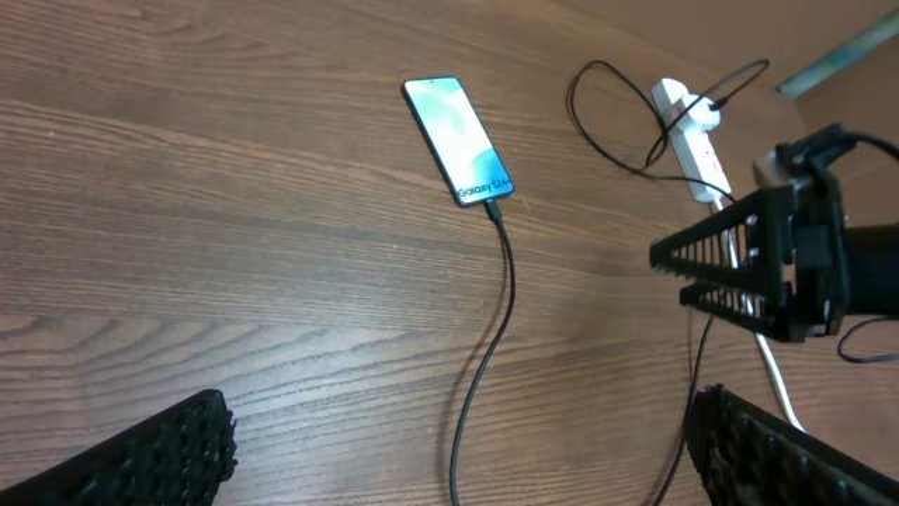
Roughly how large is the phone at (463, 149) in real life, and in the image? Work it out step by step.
Actual size ~ 15.4 cm
Endpoints: (428, 79), (488, 199)
Size in the image = sqrt((488 - 428)**2 + (199 - 79)**2) = 134 px
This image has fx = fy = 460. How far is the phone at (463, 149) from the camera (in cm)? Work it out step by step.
Depth = focal length * actual size / size in the image = 460 * 15.4 / 134 = 52.9 cm
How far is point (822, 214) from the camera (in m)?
0.271
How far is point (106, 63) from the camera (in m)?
0.372
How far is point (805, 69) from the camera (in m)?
0.876
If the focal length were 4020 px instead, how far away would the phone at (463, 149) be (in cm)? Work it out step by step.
Depth = focal length * actual size / size in the image = 4020 * 15.4 / 134 = 462.0 cm
